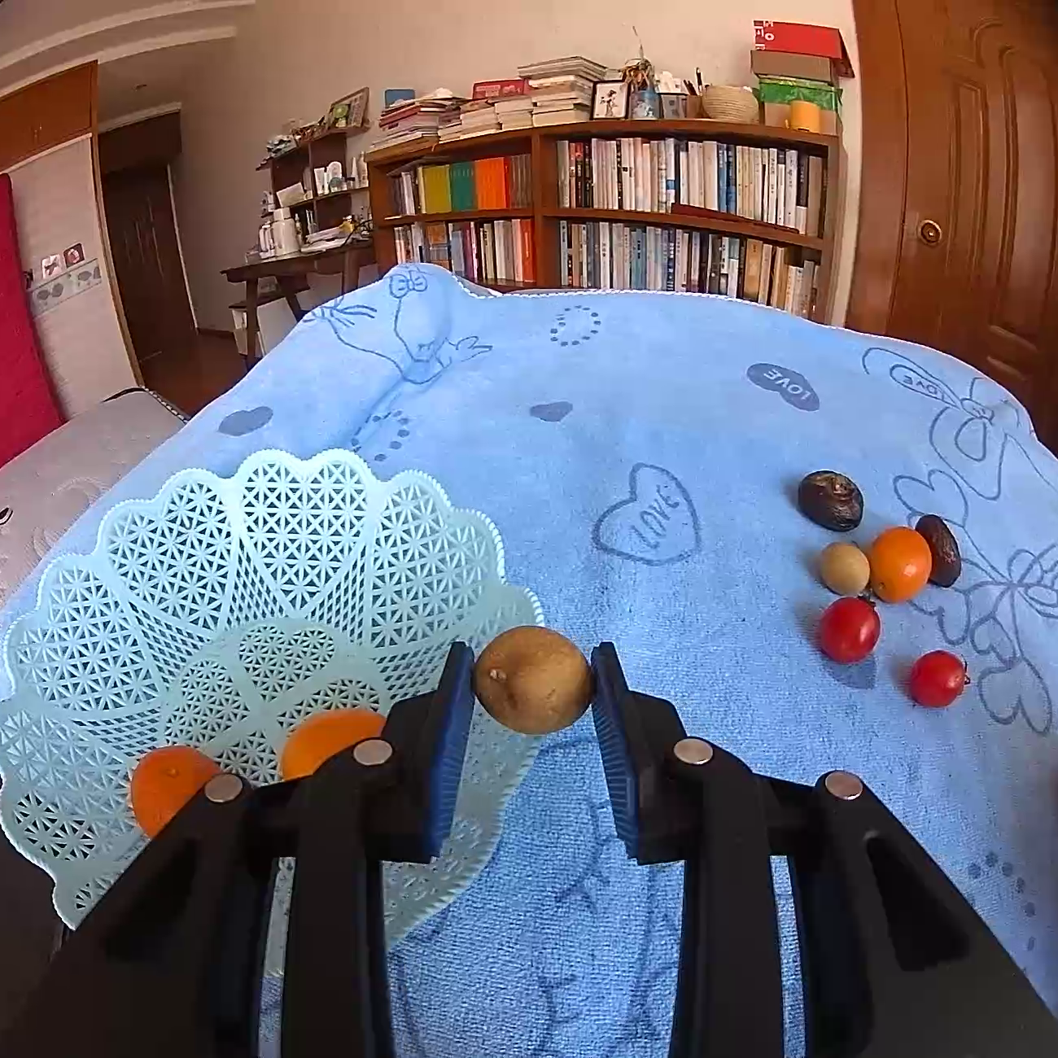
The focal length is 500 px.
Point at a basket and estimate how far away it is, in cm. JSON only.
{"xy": [128, 570], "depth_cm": 17.9}
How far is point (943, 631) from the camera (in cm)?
19.0
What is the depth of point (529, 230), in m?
1.37
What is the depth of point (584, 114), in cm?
99.9
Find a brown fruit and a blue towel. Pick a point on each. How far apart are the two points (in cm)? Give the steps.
Brown fruit: pixel (532, 680), depth ≈ 10.5 cm
Blue towel: pixel (697, 456), depth ≈ 30.3 cm
Offset across the image ≈ 13.3 cm
Depth offset = 30.3 - 10.5 = 19.8 cm
Total distance = √(offset across the image² + depth offset²) = √(13.3² + 19.8²) = 23.9 cm
